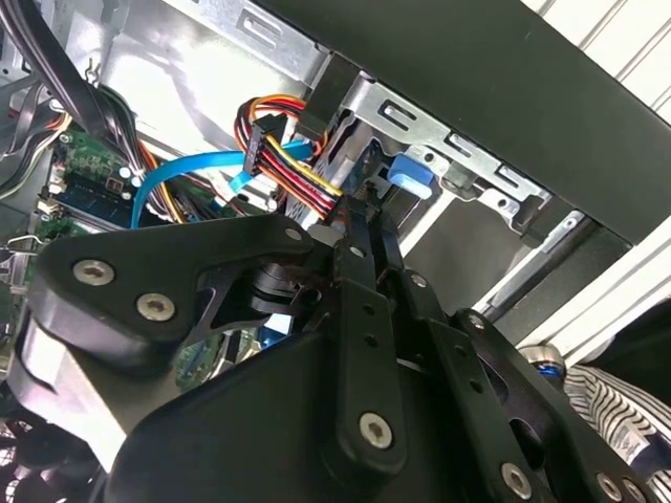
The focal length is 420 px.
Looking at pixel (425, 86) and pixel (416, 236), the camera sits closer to pixel (425, 86).
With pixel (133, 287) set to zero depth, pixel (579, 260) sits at 9cm.
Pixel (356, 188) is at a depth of 16cm.
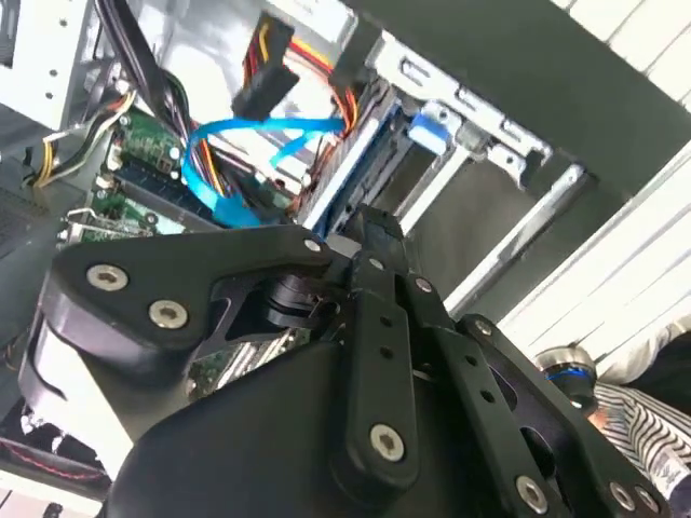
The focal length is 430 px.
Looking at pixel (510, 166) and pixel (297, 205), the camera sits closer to pixel (510, 166).
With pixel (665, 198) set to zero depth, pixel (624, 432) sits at 33cm.
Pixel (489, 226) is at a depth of 25cm.
